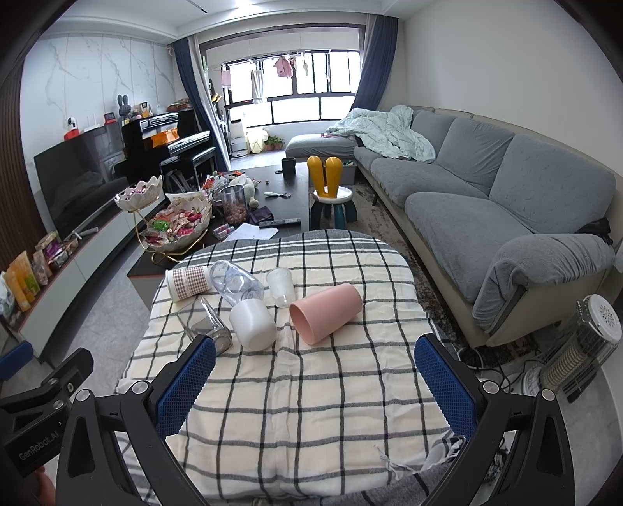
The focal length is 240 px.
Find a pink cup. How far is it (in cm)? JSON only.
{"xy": [321, 313], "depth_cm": 35.6}
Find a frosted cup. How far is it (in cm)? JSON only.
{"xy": [280, 278], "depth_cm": 45.0}
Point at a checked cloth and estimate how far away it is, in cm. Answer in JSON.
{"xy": [293, 420], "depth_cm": 28.0}
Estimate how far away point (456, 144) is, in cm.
142.1
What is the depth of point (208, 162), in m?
2.839
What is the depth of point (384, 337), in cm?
38.1
